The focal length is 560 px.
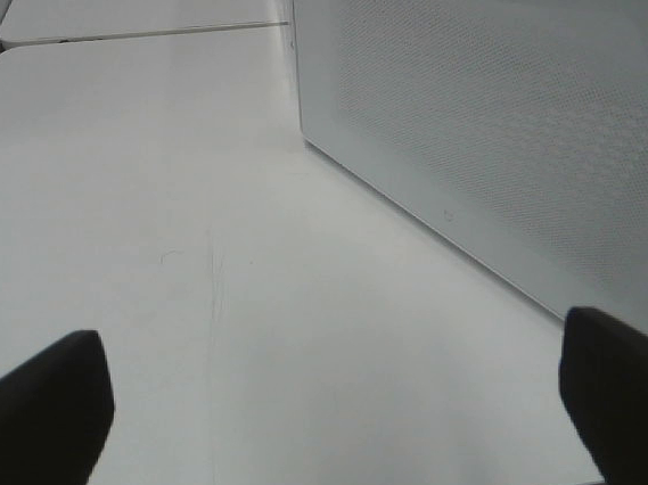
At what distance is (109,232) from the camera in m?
0.479

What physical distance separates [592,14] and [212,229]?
32.5cm

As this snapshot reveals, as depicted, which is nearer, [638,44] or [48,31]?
[638,44]

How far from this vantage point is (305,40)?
44.6 cm

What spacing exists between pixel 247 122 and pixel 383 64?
21.3cm

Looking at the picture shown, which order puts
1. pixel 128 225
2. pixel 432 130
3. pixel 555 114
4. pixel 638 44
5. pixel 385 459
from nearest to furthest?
pixel 638 44 → pixel 555 114 → pixel 385 459 → pixel 432 130 → pixel 128 225

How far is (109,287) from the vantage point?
443 millimetres

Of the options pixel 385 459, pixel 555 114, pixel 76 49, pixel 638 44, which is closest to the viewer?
pixel 638 44

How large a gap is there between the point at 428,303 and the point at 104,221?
0.282m

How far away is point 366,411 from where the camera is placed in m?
0.373

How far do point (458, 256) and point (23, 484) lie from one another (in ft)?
1.285

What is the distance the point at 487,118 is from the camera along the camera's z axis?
0.344 meters

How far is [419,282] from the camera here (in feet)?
1.431

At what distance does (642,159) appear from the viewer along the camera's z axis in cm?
28.0

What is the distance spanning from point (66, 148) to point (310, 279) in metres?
0.287

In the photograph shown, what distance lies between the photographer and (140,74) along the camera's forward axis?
62.5 cm

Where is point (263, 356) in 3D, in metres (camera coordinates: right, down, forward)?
(-0.042, 0.081, 0.401)

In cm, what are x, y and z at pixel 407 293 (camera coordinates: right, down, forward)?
(6.4, 3.9, 43.1)

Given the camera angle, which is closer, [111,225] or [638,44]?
[638,44]

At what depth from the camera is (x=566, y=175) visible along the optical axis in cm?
32.2

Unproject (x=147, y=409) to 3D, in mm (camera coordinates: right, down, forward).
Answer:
(-116, 110, 380)

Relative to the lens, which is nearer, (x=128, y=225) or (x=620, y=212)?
(x=620, y=212)

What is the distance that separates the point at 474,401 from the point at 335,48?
0.272 metres
